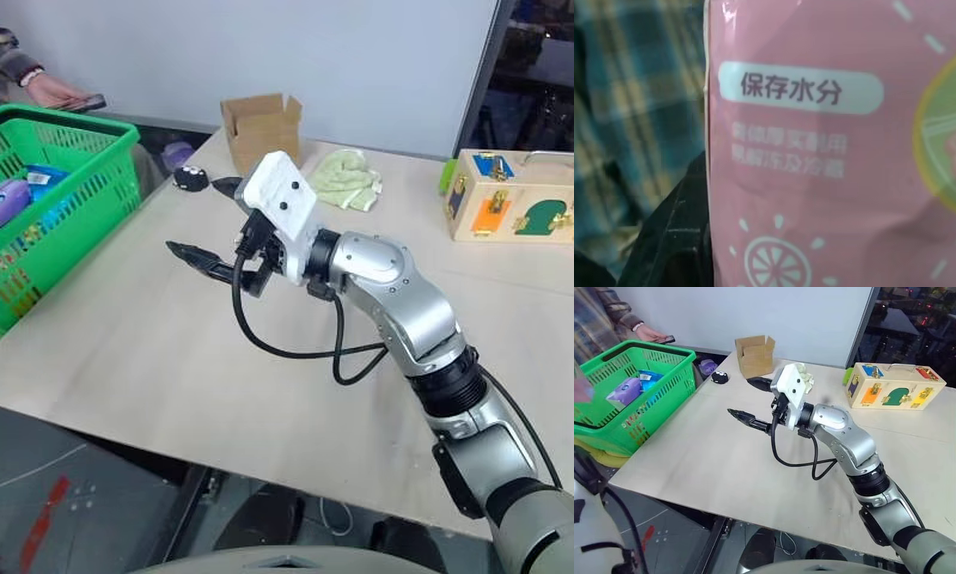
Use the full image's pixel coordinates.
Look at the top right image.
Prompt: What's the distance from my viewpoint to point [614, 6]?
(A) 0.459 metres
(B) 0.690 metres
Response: A

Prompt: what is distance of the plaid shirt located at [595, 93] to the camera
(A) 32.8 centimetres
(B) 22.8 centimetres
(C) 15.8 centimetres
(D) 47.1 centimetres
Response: D

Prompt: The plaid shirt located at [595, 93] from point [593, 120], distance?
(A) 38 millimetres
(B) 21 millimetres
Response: A

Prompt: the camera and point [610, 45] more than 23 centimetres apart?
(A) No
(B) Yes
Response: B

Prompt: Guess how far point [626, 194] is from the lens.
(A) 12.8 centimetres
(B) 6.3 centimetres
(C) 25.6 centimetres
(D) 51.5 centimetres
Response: D

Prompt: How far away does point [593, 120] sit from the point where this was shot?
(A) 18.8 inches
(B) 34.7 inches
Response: A

